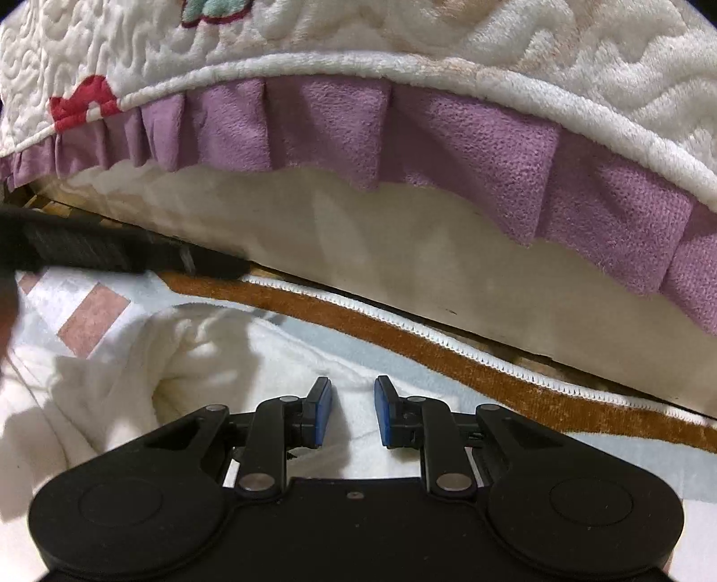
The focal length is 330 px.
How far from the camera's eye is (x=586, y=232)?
9.8 cm

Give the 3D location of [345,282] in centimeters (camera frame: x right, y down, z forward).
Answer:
(-0.7, -1.5, 19.8)

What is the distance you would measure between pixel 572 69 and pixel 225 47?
0.138 metres

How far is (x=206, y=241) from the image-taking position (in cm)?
24.0

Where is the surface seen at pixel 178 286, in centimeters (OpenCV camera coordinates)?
(-13.5, -1.6, 22.6)

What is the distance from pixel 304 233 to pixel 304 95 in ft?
0.272

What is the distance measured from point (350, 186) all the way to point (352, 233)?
31 mm

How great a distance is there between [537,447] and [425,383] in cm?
9.8

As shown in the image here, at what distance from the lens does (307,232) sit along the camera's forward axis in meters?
0.180

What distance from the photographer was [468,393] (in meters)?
0.162

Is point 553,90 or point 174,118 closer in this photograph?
point 553,90

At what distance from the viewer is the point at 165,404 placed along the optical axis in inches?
5.60

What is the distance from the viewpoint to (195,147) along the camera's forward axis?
0.156 metres

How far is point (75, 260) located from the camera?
26.2 cm

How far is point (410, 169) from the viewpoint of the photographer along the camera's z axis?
0.119 meters

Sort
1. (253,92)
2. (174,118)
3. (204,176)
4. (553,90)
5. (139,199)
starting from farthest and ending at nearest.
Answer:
(139,199), (204,176), (174,118), (253,92), (553,90)

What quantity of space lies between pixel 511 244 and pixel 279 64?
12.0 cm

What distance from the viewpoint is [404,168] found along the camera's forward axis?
0.394ft

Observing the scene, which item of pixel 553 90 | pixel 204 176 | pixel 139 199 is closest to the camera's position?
pixel 553 90

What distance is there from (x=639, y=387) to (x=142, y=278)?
0.367 meters

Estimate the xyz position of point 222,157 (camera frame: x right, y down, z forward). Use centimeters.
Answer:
(-6.9, -7.8, 15.0)

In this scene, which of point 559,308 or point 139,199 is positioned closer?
point 559,308
